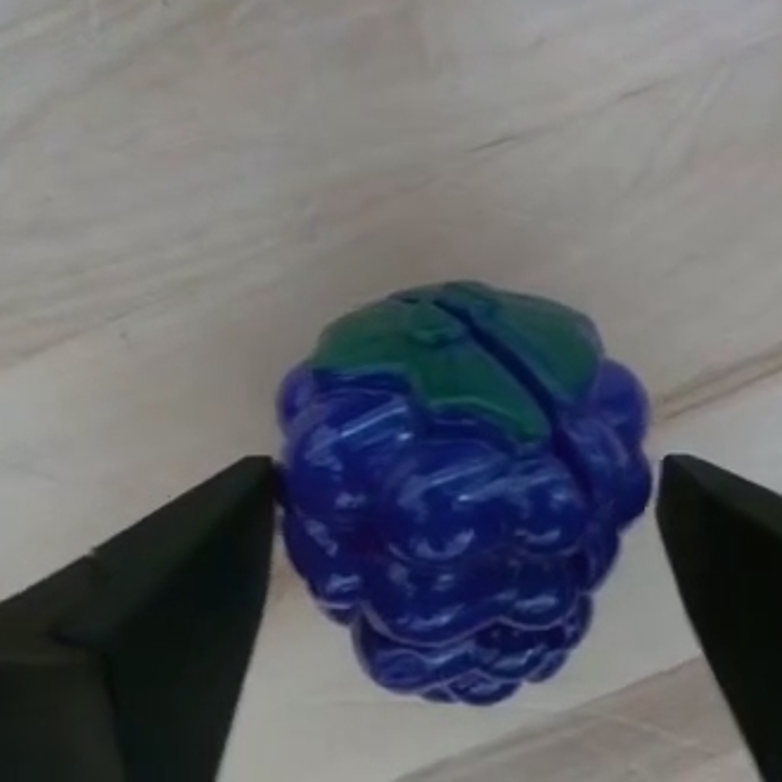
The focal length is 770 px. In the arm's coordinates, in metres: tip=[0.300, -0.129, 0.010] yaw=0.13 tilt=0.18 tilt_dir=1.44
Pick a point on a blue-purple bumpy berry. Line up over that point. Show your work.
Blue-purple bumpy berry: pixel (465, 524)
Where the gripper would land: (475, 495)
Gap right in the picture ~ -0.005 m
Gap up in the picture ~ 0.007 m, ignoring height (the point only appears below the landing spot because of the viewpoint)
Picture right, in the arm's axes = (cos(yaw), sin(yaw)) = (cos(0.13), sin(0.13)) = (0.992, 0.130)
Picture up, in the arm's axes = (-sin(yaw), cos(yaw)) = (-0.130, 0.992)
Move = gap right * picture right + gap up * picture up = -0.005 * (0.992, 0.130) + 0.007 * (-0.130, 0.992) = (-0.006, 0.006) m
Goal = tip + move = (0.300, -0.129) + (-0.006, 0.006) = (0.294, -0.123) m
Length of the move = sqrt((-0.006)**2 + 0.006**2) = 0.008 m
Lined up to begin with (within 0.02 m)? 0.008 < 0.02, so yes
